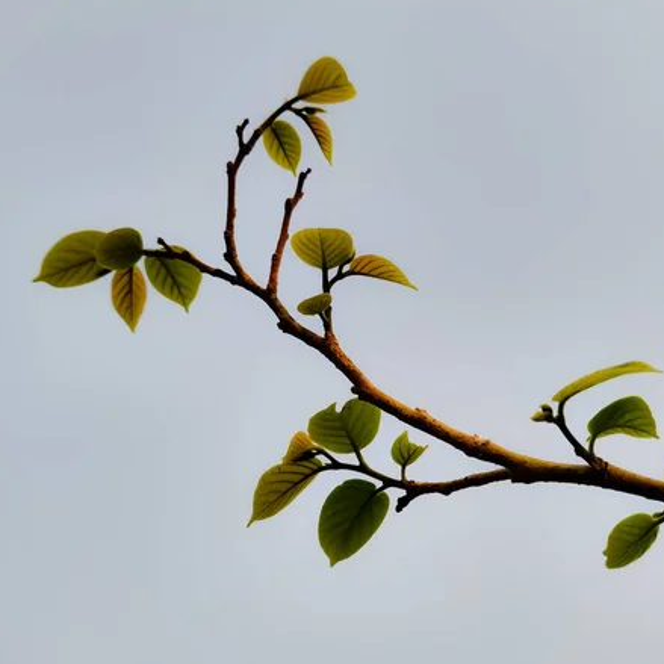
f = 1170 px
For this image, determine the depth of the green leaf located at (x=602, y=378). No need to be exact. 70 cm
I'd like the real length of the thin twig located at (x=286, y=229), please. No need to be exact. 9 cm
Quick question, how long is the green leaf located at (x=602, y=378)? No need to be exact. 7 cm
